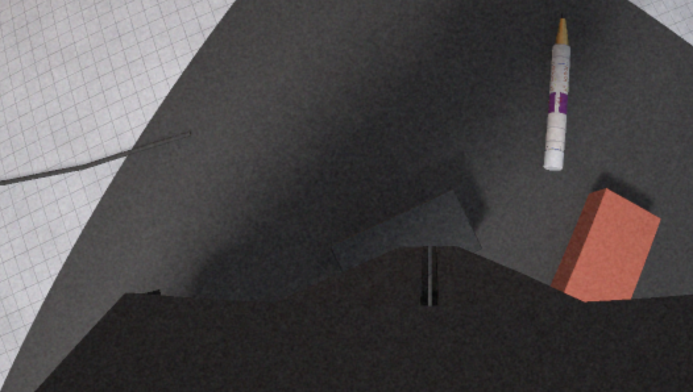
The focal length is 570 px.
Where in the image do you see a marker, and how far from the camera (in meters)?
[557, 99], 0.388 meters

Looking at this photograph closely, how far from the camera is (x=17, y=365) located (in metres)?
0.36

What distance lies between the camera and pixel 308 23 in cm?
40.3

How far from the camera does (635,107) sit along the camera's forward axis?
403 mm

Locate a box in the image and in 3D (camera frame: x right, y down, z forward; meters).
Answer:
[411,229], at (0.038, 0.020, 0.335)

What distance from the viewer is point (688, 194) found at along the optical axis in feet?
1.30

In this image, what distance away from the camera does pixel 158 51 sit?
398 millimetres

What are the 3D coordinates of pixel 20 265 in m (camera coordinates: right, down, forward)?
(-0.242, 0.054, 0.374)

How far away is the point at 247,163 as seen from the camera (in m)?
0.39

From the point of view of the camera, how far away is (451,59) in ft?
1.32

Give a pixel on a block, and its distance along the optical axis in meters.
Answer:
(606, 249), 0.358 meters

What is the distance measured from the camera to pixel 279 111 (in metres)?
0.39
